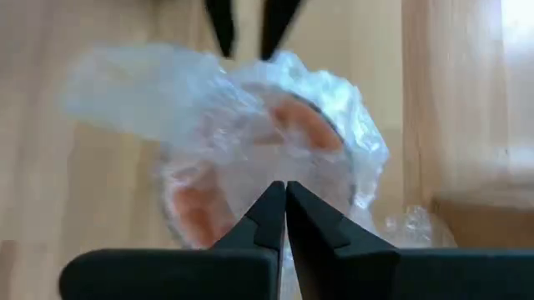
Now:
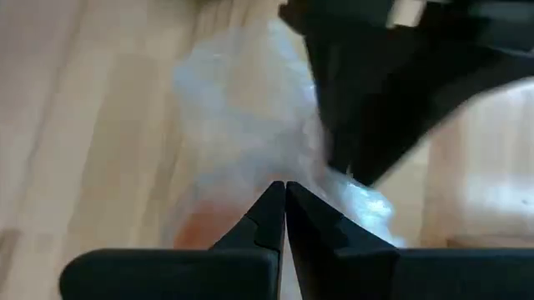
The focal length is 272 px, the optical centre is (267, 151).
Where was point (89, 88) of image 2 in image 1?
[63, 98]
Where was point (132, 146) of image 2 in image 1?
[111, 147]
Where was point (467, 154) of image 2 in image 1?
[441, 111]
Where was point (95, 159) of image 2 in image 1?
[77, 165]
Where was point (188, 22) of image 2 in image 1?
[150, 20]
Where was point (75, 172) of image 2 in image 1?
[60, 179]
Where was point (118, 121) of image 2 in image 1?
[94, 125]
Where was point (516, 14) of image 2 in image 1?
out of view
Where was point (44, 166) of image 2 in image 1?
[30, 177]
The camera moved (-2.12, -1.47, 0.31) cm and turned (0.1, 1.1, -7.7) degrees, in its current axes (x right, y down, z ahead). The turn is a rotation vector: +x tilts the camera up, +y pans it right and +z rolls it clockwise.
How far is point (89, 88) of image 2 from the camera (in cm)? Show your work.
Same point in image 1: (63, 98)
Lens distortion: small
Corrected for the turn = (63, 98) rotated by (-0.1, -1.1, 7.7) degrees = (64, 70)
Shift in x = 64 - 89 = -25 px
Pixels from centre = 64 - 267 = -203 px
Depth = (focal length * move right - pixels from centre * move ahead) / shift = (272 * (-2.12) - (-203) * 0.31) / (-25) = (-576.64 - (-62.93)) / (-25) = -513.71 / (-25) = 20.5 cm
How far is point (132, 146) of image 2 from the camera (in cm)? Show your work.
Same point in image 1: (111, 147)
Lens distortion: small
Corrected for the turn = (111, 147) rotated by (-0.1, -1.1, 7.7) degrees = (106, 126)
Shift in x = 106 - 132 = -26 px
Pixels from centre = 106 - 267 = -161 px
Depth = (focal length * move right - pixels from centre * move ahead) / shift = (272 * (-2.12) - (-161) * 0.31) / (-26) = (-576.64 - (-49.91)) / (-26) = -526.73 / (-26) = 20.3 cm
